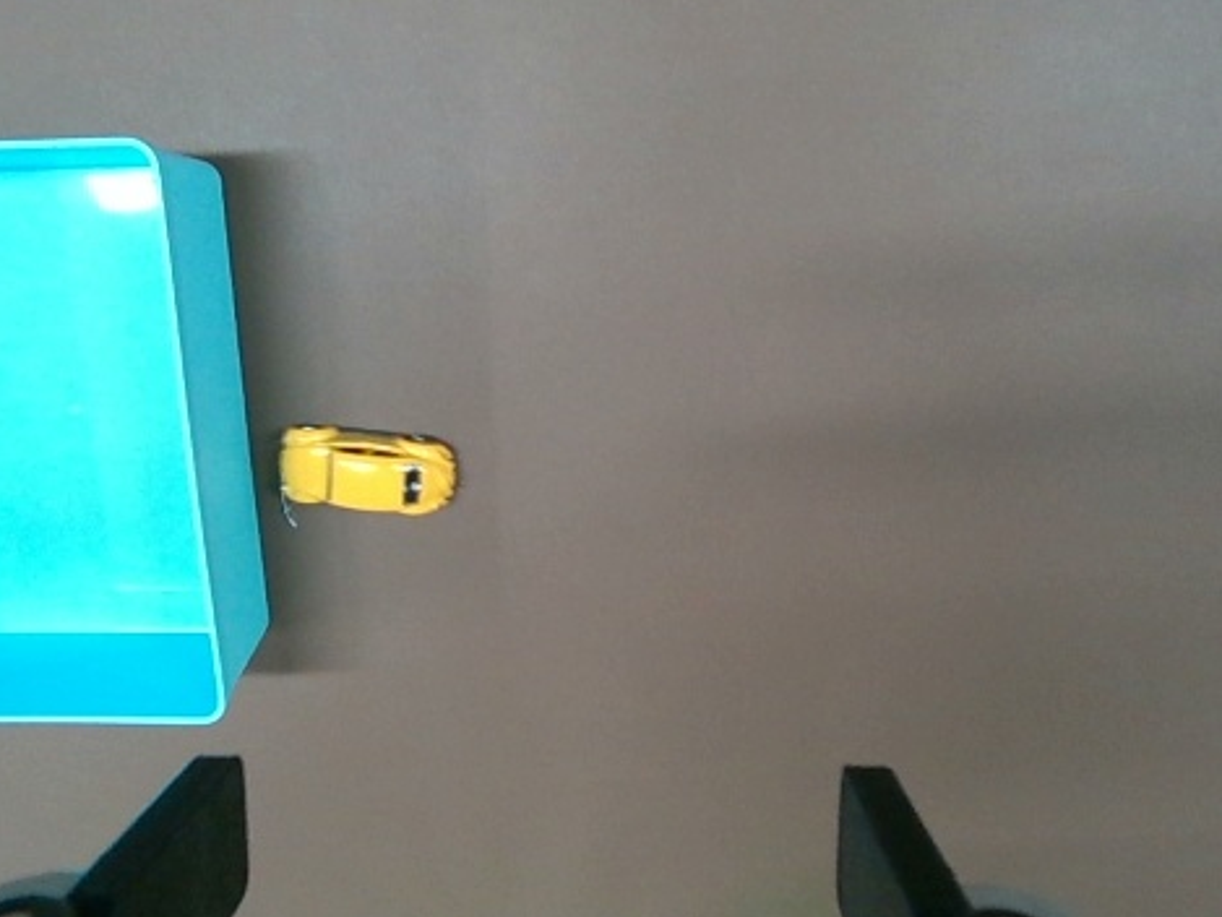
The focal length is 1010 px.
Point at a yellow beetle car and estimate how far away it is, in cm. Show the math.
Position in the image: (368, 475)
Opposite edges: (281, 462), (457, 481)
Size in the image = √((457 - 281)² + (481 - 462)²) = 177 px
Physical size ≈ 10.7 cm
Distance from the camera = focal length × physical size / size in the image = 1010 × 10.7 / 177 = 61.1 cm
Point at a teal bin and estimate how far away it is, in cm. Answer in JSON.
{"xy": [29, 405], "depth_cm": 63.4}
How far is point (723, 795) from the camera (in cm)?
68.5
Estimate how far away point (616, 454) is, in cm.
63.1
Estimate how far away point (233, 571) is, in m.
0.592
